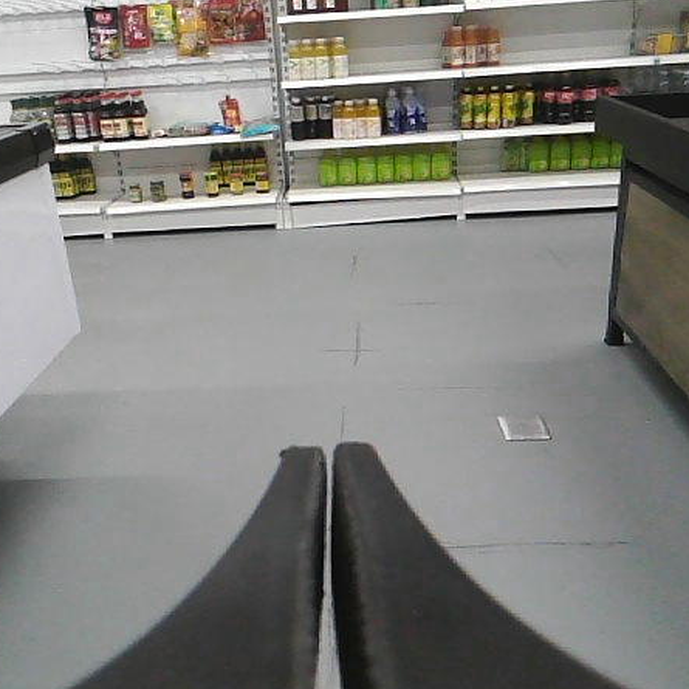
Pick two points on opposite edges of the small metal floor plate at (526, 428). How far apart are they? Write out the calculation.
True size ~ 11.6 cm
Edges: (500, 428), (547, 428)
Apparent size = 547 - 500 = 47 px
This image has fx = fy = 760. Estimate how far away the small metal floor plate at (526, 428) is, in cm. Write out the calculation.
Depth = focal length * true size / apparent size = 760 * 11.6 / 47 = 187.6 cm
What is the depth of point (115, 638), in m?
1.388
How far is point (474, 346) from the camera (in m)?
2.464
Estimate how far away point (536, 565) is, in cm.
149.2
